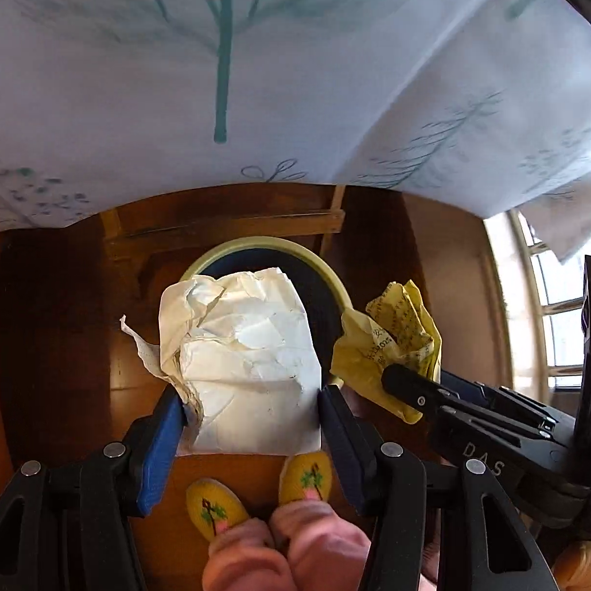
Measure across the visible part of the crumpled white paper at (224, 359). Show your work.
Real size ≈ 7.6 cm
Endpoints: (201, 275), (250, 453)
Size in the image = √((250 - 201)² + (453 - 275)²) = 185 px
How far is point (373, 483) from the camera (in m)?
0.066
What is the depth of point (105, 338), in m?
0.649
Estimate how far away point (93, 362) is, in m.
0.636
